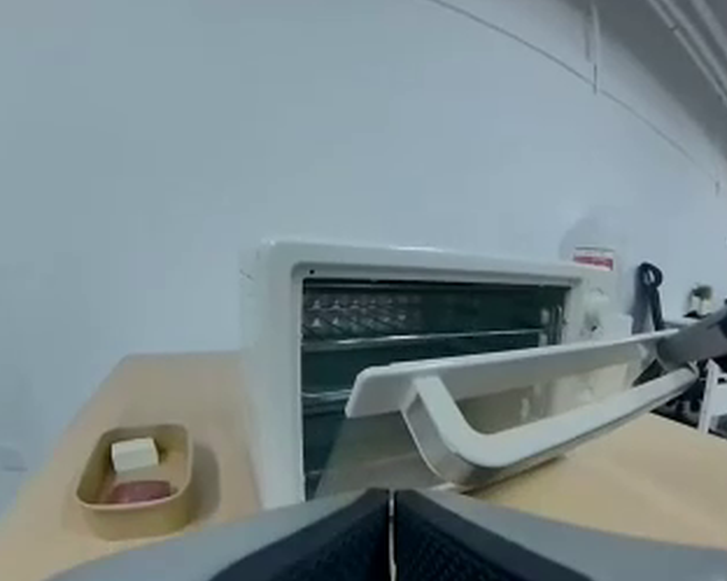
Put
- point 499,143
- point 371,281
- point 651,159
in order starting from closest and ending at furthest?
point 371,281
point 499,143
point 651,159

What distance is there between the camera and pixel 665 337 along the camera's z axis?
0.232m

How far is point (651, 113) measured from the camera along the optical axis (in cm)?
195.9

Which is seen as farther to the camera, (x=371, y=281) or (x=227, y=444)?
(x=227, y=444)

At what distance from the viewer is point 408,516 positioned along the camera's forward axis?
0.089 metres

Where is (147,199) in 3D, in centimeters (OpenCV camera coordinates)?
(-62.7, -27.1, 94.2)

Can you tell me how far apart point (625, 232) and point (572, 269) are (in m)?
1.560

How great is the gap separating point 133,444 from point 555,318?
1.795 feet

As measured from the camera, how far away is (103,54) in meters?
0.845

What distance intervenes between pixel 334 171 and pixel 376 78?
40.0cm

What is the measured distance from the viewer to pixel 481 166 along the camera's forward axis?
1381mm

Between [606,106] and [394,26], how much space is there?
1.438m

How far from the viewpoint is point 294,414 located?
0.839ft

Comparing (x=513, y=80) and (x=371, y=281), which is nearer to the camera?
(x=371, y=281)

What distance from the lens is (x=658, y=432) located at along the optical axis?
471mm

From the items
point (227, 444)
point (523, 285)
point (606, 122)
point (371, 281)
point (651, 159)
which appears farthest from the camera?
point (651, 159)

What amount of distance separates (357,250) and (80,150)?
3.559ft

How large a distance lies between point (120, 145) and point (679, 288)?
3.550m

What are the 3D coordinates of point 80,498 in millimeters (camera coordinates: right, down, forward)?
(-274, 190, 253)

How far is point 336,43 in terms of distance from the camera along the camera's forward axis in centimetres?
111.9

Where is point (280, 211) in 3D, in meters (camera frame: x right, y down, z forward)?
(-0.260, -0.251, 1.093)

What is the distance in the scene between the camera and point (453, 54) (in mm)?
1305

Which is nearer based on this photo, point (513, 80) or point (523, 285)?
point (523, 285)
